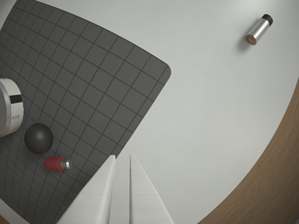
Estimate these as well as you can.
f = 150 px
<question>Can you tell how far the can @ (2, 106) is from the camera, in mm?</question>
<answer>125 mm</answer>
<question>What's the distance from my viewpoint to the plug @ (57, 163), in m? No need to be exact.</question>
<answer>0.16 m</answer>
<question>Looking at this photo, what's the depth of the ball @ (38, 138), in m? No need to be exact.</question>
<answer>0.13 m</answer>
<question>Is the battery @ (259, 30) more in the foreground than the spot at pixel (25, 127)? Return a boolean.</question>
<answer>True</answer>
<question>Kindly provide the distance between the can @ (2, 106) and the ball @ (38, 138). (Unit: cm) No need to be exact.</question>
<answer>7 cm</answer>
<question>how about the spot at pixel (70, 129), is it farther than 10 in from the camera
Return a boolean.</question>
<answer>False</answer>
